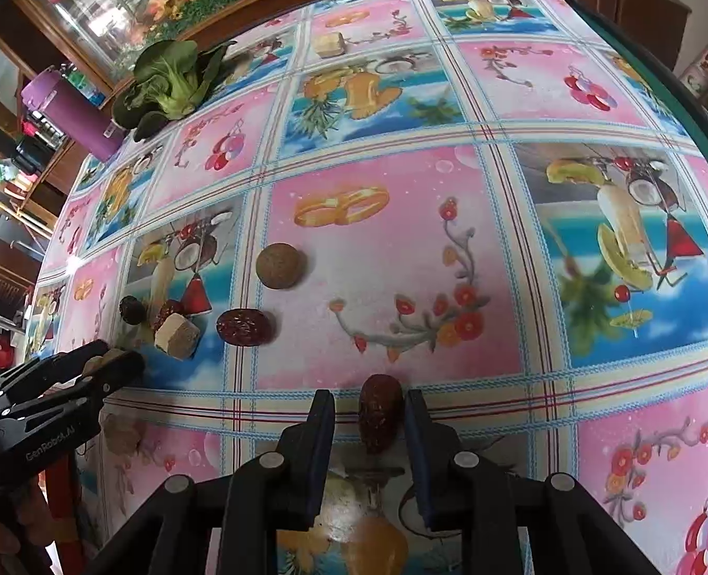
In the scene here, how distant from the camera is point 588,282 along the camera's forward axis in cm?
11.8

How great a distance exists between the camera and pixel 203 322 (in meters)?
0.174

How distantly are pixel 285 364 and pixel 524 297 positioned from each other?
114 mm

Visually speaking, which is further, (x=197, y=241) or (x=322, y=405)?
(x=197, y=241)

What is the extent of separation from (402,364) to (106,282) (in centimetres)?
27.3

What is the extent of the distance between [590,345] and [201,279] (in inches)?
8.43

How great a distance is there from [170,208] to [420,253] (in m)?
0.209

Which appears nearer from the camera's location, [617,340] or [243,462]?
[617,340]

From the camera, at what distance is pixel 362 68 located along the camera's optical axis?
0.758ft

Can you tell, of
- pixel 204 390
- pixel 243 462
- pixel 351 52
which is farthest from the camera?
pixel 351 52

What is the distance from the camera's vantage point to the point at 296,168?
0.196m

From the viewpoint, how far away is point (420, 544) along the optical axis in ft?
0.322

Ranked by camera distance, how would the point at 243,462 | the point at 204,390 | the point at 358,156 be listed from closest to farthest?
1. the point at 243,462
2. the point at 204,390
3. the point at 358,156

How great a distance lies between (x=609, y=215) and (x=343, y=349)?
6.04 inches

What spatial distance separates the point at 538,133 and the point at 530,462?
17.8 centimetres

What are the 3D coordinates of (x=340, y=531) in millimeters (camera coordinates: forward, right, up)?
(109, -7, -104)

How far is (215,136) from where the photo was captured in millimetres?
254

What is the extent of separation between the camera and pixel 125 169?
318mm

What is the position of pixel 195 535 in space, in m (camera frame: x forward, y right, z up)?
(0.050, -0.037, -0.055)

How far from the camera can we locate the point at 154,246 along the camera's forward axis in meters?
0.220

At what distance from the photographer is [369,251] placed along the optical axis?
0.157 metres

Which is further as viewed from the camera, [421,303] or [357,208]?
[357,208]

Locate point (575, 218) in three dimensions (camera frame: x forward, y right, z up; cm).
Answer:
(13.1, 10.9, 3.7)
